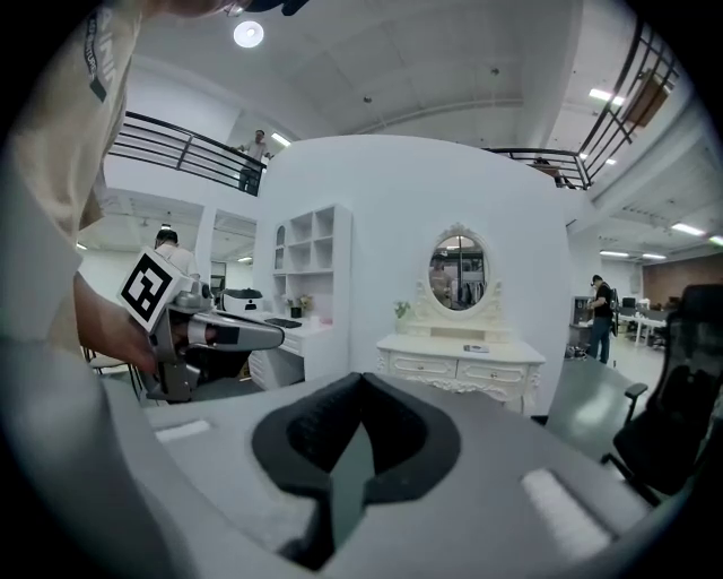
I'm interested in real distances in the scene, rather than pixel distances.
**Question:** how far apart the spot at pixel (268, 139) and the spot at pixel (271, 167)
Round it.
**Answer:** Somewhere around 4 feet.

**Question:** how far apart the spot at pixel (451, 305) and the spot at pixel (298, 184)
Round it.
**Answer:** Somewhere around 8 feet.

**Question:** how far apart the spot at pixel (294, 232) and the spot at pixel (428, 346)
Round it.
**Answer:** Somewhere around 6 feet.

**Question:** Depth of the spot at pixel (298, 184) minus depth of the spot at pixel (489, 323)? Round it.
**Answer:** The spot at pixel (298, 184) is 4 feet farther back.

**Question:** i need the depth for the spot at pixel (268, 139)
Round it.
**Answer:** The depth is 9 feet.

**Question:** how much deeper in the frame is the spot at pixel (294, 232) than the spot at pixel (451, 305)
Round it.
**Answer:** By about 2 feet.

